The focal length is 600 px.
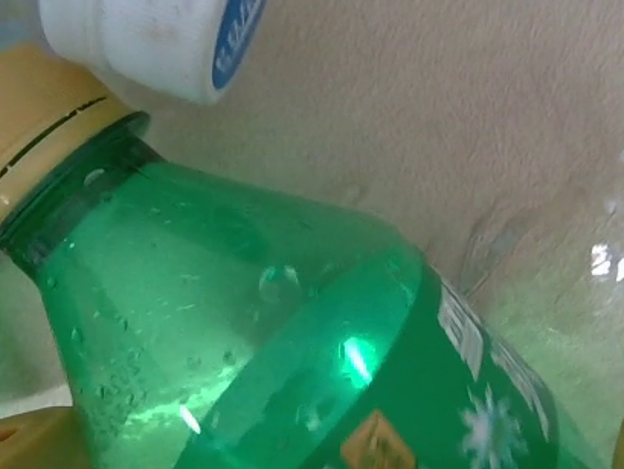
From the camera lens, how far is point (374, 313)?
2.83 inches

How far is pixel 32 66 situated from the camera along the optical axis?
79mm

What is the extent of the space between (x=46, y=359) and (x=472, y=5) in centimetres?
11.8

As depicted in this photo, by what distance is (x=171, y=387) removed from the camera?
72 mm

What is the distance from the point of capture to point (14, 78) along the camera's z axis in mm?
78

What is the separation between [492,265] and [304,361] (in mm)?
64

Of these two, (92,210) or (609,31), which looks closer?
(92,210)

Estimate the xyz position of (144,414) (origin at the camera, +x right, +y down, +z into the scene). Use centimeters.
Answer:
(-2.0, 2.1, 7.2)

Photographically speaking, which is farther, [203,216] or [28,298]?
[28,298]

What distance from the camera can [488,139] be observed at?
0.112 metres

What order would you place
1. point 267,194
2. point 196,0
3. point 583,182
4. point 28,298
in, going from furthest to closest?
1. point 28,298
2. point 583,182
3. point 267,194
4. point 196,0

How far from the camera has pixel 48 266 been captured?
0.083 m

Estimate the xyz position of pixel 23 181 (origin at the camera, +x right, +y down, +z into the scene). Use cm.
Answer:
(-3.7, -0.7, 7.9)

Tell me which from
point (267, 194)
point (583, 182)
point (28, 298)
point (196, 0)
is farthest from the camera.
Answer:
point (28, 298)

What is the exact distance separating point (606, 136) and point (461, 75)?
0.098ft

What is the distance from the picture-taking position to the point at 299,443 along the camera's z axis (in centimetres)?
6.6

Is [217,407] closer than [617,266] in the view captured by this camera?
Yes

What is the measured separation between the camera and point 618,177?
112 millimetres

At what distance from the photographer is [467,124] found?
0.368 ft

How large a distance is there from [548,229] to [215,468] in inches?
3.15

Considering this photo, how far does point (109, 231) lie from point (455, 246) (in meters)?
0.068

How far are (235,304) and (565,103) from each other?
0.074 meters

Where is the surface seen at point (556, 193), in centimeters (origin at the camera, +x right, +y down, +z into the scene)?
(4.8, -0.8, 11.4)
